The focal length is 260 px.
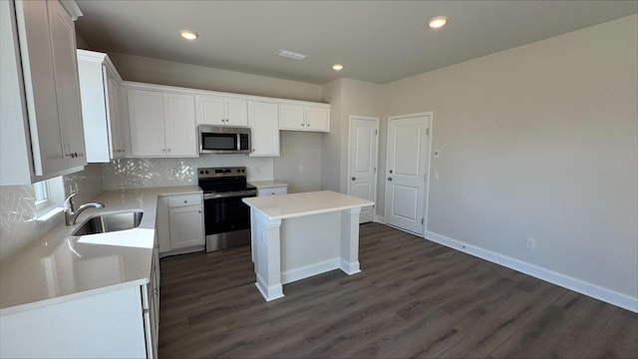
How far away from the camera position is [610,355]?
196cm

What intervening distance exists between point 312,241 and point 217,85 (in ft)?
9.40

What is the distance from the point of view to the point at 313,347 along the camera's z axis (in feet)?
6.57

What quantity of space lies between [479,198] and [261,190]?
3.13m

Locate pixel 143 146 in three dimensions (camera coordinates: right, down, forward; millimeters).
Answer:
(-2275, -432, 3414)

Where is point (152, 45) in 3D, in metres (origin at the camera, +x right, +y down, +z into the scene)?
(-2.02, -1.62, 3.19)

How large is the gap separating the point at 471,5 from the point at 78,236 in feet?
11.6

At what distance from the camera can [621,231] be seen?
8.35 feet

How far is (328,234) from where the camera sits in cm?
314

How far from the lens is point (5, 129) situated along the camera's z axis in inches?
38.6

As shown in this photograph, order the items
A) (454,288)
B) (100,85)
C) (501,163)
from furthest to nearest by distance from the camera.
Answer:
(501,163), (454,288), (100,85)

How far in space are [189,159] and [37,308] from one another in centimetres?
309

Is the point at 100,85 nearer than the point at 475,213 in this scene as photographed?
Yes

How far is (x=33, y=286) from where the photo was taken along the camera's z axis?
1.20m

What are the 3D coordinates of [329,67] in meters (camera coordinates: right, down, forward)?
(0.16, -1.70, 3.99)

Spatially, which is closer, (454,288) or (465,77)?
(454,288)

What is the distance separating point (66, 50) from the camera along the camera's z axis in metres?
1.47

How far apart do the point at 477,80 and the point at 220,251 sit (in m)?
4.25

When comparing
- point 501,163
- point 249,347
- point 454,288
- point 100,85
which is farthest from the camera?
point 501,163

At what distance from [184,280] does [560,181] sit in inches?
169

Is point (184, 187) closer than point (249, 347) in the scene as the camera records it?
No

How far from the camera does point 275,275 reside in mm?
2648

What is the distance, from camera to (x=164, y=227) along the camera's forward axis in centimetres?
343
